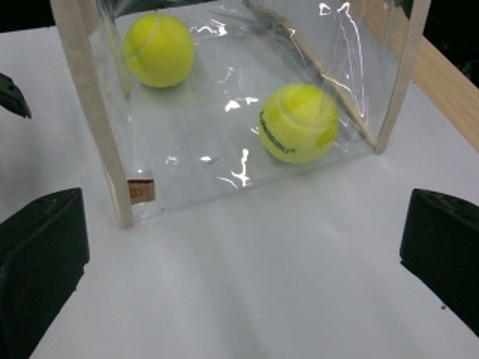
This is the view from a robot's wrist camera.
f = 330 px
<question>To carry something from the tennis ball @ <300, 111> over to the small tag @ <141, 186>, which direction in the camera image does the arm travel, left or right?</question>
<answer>left</answer>
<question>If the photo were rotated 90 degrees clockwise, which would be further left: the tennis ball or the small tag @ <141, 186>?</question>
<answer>the small tag</answer>
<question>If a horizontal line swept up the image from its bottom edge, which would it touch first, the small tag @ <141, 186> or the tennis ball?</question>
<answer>the small tag</answer>
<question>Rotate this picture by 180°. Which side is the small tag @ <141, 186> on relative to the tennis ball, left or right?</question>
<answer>right</answer>
